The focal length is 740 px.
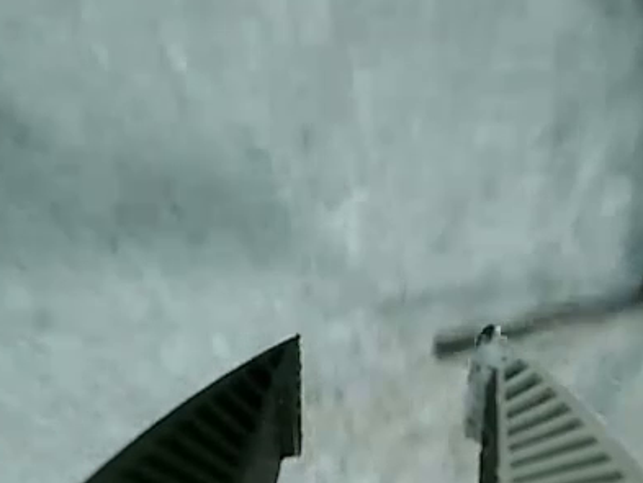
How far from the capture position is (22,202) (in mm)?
140

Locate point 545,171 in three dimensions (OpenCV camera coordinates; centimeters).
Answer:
(4.3, -1.4, 14.2)

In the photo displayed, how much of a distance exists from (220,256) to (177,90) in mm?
36

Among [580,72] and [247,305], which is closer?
[580,72]

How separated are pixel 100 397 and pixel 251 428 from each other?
7.2cm

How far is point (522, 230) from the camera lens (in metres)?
0.149

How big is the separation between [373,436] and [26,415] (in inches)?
3.20

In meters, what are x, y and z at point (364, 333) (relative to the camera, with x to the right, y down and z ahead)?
(0.009, 0.020, 0.163)

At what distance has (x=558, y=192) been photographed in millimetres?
145

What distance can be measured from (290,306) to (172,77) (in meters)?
0.055

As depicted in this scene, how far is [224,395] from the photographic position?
114mm

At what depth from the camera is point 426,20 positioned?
0.124m

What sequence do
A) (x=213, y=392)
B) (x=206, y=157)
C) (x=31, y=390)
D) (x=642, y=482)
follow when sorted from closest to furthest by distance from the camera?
(x=642, y=482) < (x=213, y=392) < (x=206, y=157) < (x=31, y=390)

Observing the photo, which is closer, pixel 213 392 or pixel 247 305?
pixel 213 392

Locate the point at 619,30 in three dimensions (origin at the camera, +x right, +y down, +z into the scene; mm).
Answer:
(51, -36, 127)

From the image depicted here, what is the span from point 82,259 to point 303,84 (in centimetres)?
5.7

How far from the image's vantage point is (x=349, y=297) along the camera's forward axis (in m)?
0.157

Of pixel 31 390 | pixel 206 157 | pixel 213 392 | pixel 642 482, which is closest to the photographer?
pixel 642 482

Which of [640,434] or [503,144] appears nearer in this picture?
[503,144]

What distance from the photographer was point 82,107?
0.425 feet

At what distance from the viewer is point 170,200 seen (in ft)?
0.464

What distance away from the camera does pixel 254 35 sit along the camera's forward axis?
0.406 feet

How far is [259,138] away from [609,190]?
0.070m
